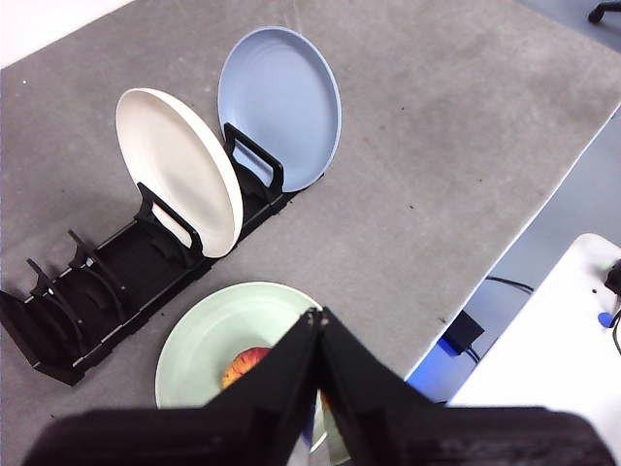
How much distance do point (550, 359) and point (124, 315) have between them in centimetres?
48.3

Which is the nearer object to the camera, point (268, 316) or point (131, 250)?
point (268, 316)

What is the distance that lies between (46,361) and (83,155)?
0.324 metres

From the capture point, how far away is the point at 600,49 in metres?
0.772

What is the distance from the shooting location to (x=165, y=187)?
1.776 feet

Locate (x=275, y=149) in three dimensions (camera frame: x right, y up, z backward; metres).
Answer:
(-0.057, 0.112, -0.580)

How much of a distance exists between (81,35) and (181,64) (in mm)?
197

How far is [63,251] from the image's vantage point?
55.8 centimetres

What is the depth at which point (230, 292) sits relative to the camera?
512mm

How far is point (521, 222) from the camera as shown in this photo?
586 millimetres

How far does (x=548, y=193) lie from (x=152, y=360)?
553 mm

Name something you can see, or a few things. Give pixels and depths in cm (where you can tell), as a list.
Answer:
- apple (244, 367)
- plate (218, 330): 50.7 cm

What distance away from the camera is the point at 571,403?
48.2 centimetres

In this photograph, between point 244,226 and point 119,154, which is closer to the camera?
point 244,226

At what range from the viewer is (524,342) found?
514 millimetres

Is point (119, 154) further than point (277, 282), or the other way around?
point (119, 154)

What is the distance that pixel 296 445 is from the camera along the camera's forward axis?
0.091 m

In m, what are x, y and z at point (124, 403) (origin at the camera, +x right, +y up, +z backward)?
(-0.206, -0.180, -0.471)
